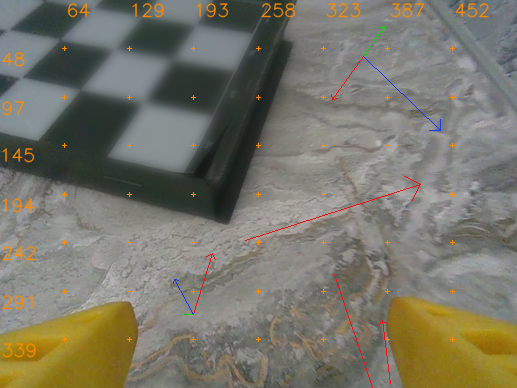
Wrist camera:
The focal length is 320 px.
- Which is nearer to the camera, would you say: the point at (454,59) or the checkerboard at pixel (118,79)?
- The checkerboard at pixel (118,79)
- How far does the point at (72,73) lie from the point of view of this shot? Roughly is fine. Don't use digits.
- Nineteen centimetres
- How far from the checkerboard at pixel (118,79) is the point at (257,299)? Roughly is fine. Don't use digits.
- Fifteen centimetres
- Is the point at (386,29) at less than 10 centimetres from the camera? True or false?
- False
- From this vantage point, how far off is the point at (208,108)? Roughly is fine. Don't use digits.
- Seventeen centimetres
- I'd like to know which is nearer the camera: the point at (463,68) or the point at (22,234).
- The point at (22,234)
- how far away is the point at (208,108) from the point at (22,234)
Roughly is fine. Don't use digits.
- Thirteen centimetres
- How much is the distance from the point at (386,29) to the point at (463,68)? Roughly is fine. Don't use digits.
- Eight centimetres
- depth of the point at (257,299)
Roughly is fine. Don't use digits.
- Sixteen centimetres
